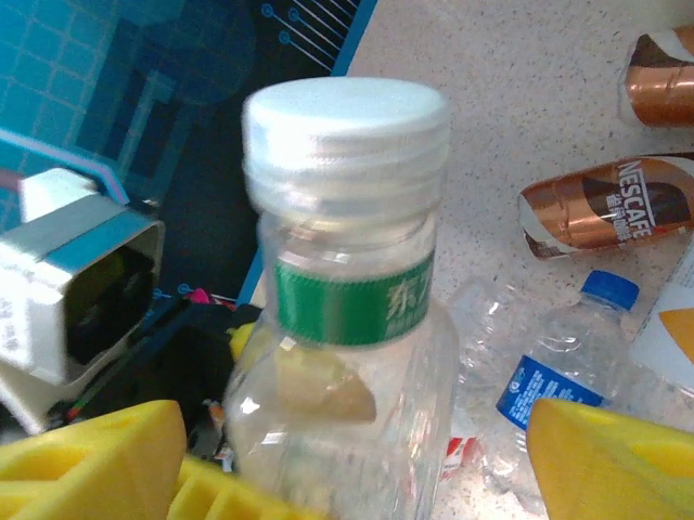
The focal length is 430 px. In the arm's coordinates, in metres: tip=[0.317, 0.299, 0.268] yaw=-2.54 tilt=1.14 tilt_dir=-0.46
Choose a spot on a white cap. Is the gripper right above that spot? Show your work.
White cap: pixel (341, 148)
Spot straight below the gripper: (671, 451)
Error right in the picture ≈ 0.031 m, ignoring height (the point only appears left of the landing spot because of the viewpoint)
Error up in the picture ≈ 0.038 m
Picture right, in the arm's axes = (cos(yaw), sin(yaw)) = (cos(-2.54), sin(-2.54)) = (-0.824, -0.566)
Picture up, in the arm's axes = (-sin(yaw), cos(yaw)) = (0.566, -0.824)
Move = error right * picture right + error up * picture up = 0.031 * (-0.824, -0.566) + 0.038 * (0.566, -0.824) = (-0.004, -0.049) m
Goal = tip + move = (0.317, 0.299) + (-0.004, -0.049) = (0.313, 0.250) m
Length of the move = sqrt((-0.004)^2 + (-0.049)^2) = 0.049 m
Lined up (within 0.02 m)? 0.049 >= 0.02, so no
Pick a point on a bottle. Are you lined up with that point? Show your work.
Bottle: pixel (572, 362)
Spot straight below the gripper: (671, 451)
Error right in the picture ≈ -0.026 m
Error up in the picture ≈ 0.049 m
Picture right, in the arm's axes = (cos(yaw), sin(yaw)) = (cos(-2.54), sin(-2.54)) = (-0.824, -0.566)
Picture up, in the arm's axes = (-sin(yaw), cos(yaw)) = (0.566, -0.824)
Move = error right * picture right + error up * picture up = -0.026 * (-0.824, -0.566) + 0.049 * (0.566, -0.824) = (0.049, -0.026) m
Goal = tip + move = (0.317, 0.299) + (0.049, -0.026) = (0.366, 0.273) m
Length of the move = sqrt(0.049^2 + (-0.026)^2) = 0.055 m
Lined up (within 0.02 m)? 0.055 >= 0.02, so no
